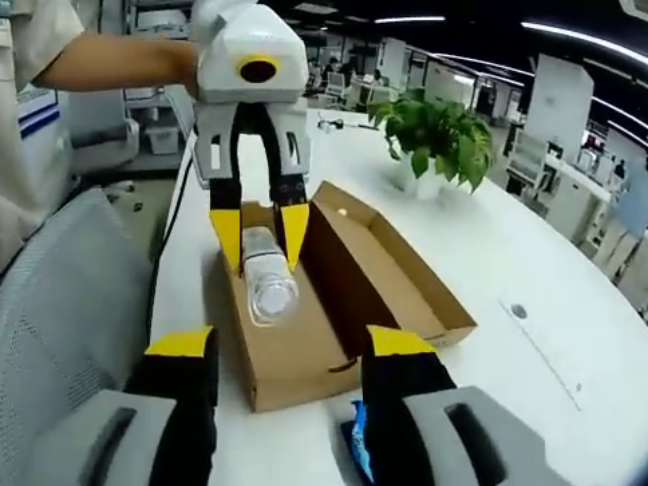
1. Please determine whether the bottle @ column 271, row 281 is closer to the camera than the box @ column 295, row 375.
yes
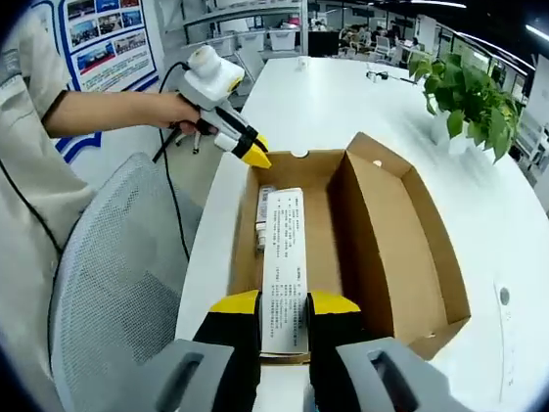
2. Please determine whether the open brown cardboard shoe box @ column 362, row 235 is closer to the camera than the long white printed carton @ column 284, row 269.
no
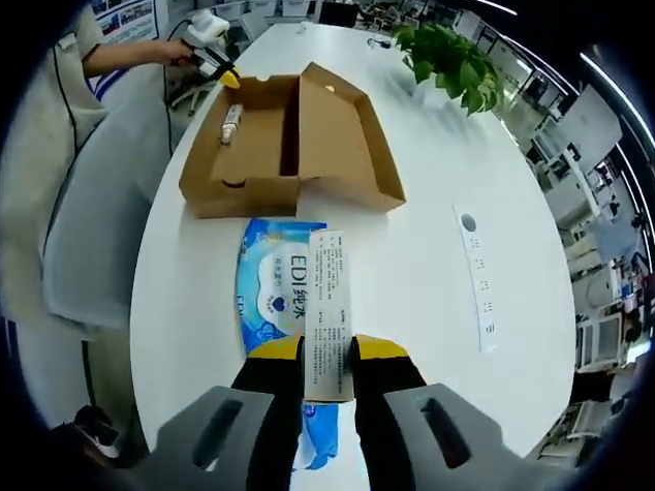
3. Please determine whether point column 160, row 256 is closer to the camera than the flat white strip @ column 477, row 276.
yes
